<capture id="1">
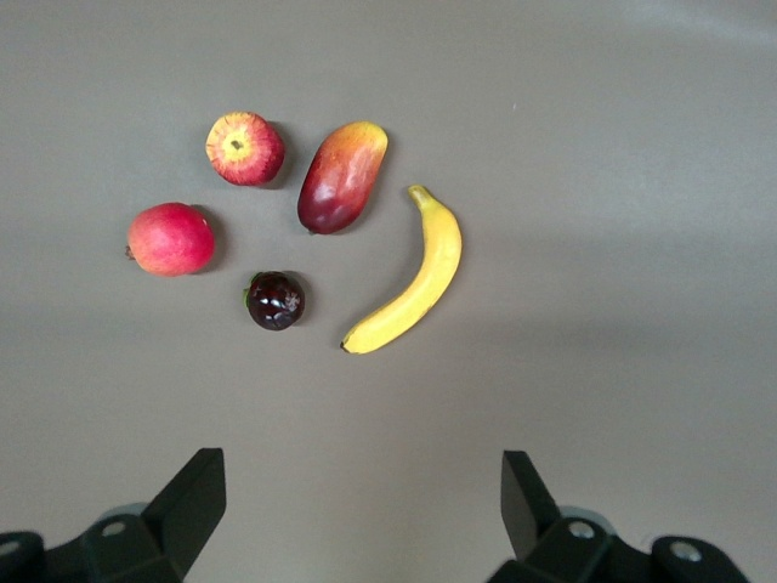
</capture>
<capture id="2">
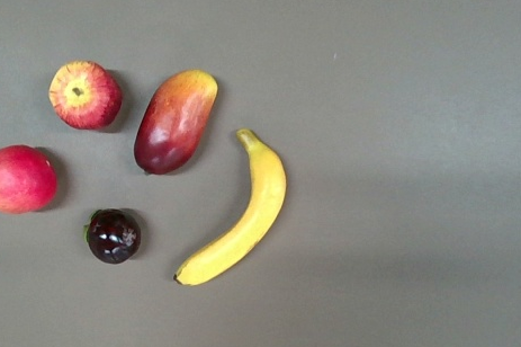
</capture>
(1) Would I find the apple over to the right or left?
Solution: Left.
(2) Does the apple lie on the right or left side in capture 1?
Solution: Left.
